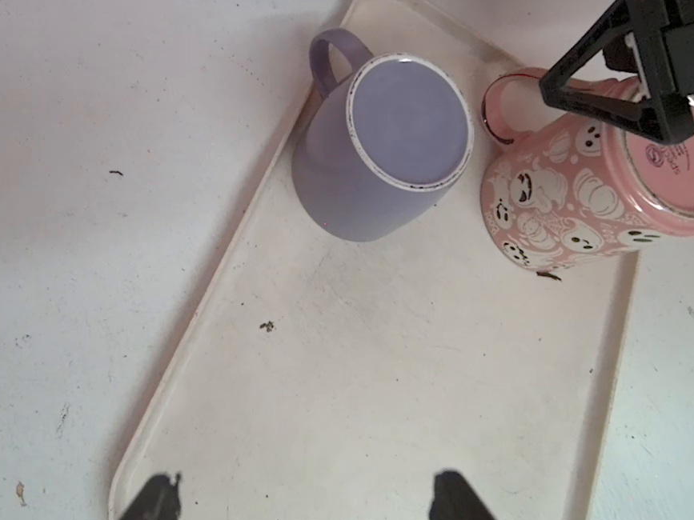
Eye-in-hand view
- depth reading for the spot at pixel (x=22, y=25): 30 centimetres
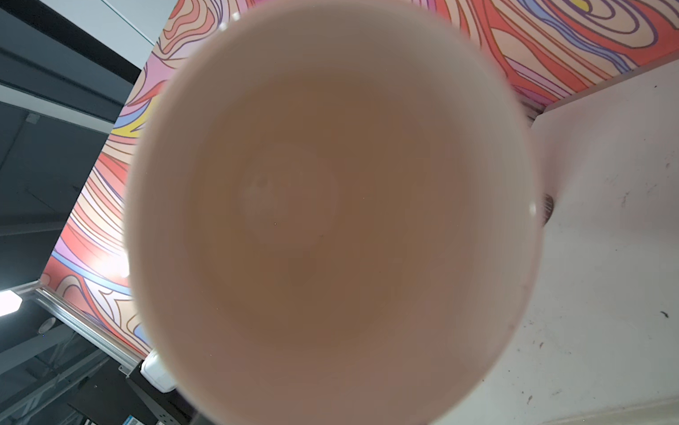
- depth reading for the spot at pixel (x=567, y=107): 64 centimetres
